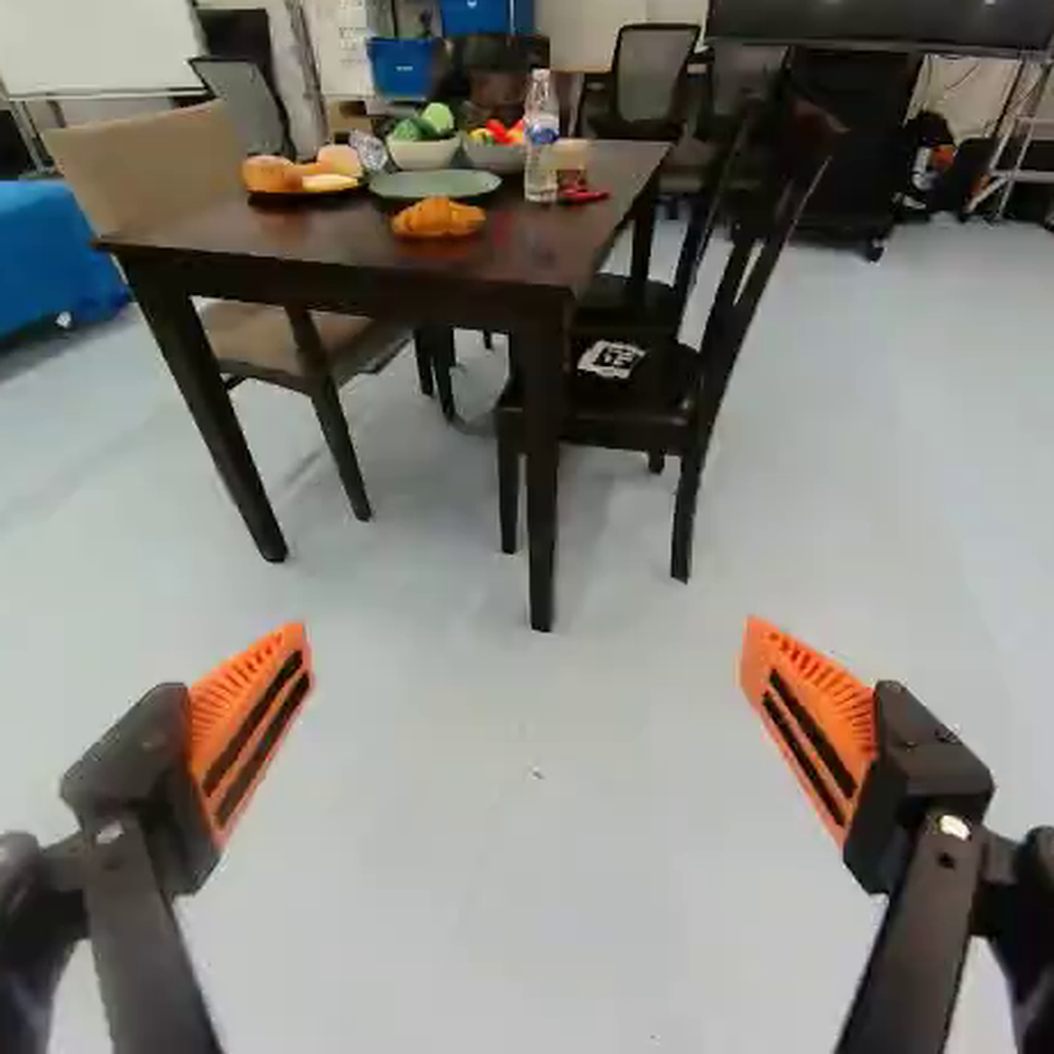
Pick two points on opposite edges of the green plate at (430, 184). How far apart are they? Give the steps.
Physical span ~ 25.0 cm
Edges: (370, 187), (500, 182)
Span in pixels = sqrt((500 - 370)**2 + (187 - 182)**2) = 130 px
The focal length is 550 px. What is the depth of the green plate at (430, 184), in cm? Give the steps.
Depth = focal length * physical span / span in pixels = 550 * 25.0 / 130 = 105.8 cm
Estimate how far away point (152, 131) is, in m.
1.14
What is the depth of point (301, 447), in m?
1.66
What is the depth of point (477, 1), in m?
3.04
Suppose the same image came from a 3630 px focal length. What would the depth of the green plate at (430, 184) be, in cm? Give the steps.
Depth = focal length * physical span / span in pixels = 3630 * 25.0 / 130 = 698.1 cm
